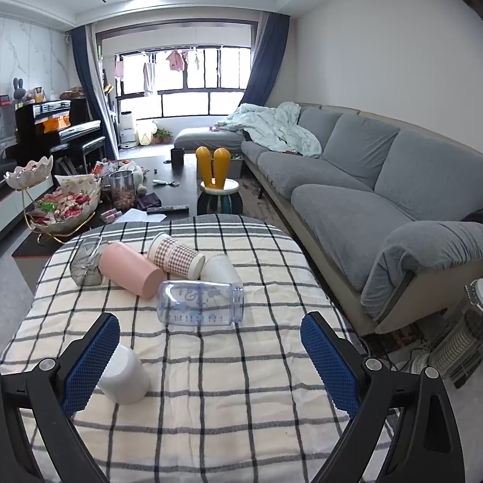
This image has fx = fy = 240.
**Question:** If I add a logo on one half, which half keeps it off the white cup at (124, 381), right or left?
A) left
B) right
**Answer:** B

**Question:** Suppose the picture is rotated 270 degrees clockwise. Is the white cup at (124, 381) then in the bottom or top half?
A) top
B) bottom
**Answer:** B

**Question:** With fake shallow focus locked on the nearest part of the scene, which of the white cup at (124, 381) or the pink cup at (122, 264) would look softer?
A) the pink cup
B) the white cup
**Answer:** A

